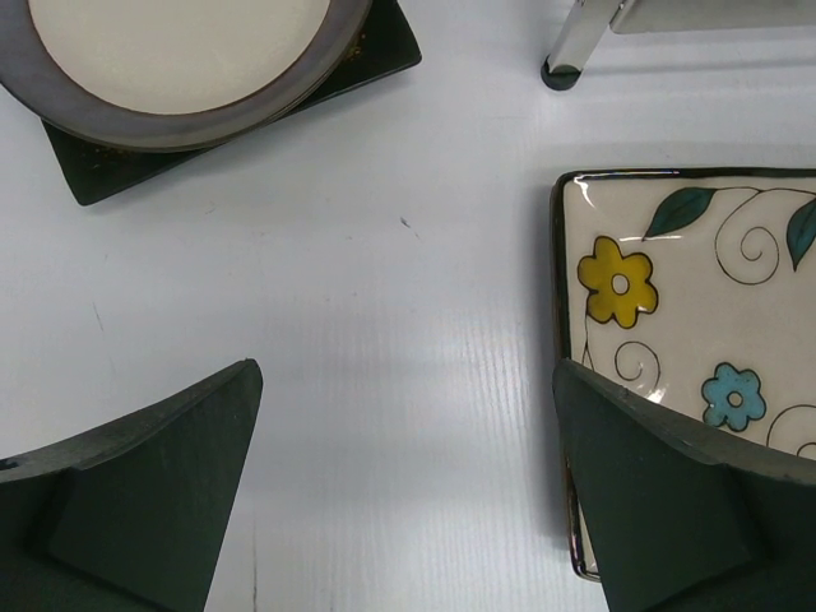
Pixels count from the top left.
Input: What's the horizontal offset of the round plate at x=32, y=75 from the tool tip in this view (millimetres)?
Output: left 194 mm
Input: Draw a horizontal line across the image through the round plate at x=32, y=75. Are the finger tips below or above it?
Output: below
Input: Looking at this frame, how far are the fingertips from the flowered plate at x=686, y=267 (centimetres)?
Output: 19.9 cm
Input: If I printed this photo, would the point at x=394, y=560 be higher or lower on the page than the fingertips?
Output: lower
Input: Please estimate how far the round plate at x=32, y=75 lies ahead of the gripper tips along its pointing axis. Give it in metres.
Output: 0.176 m
